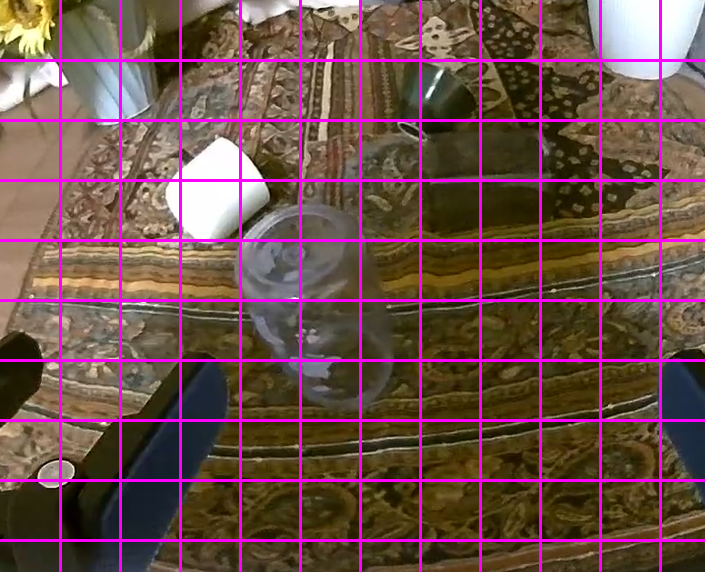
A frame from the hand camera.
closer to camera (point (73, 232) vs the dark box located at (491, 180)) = the dark box located at (491, 180)
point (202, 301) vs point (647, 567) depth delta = 178mm
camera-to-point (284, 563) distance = 289mm
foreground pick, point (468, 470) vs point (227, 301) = point (468, 470)
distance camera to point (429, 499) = 299mm
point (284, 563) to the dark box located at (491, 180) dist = 287mm
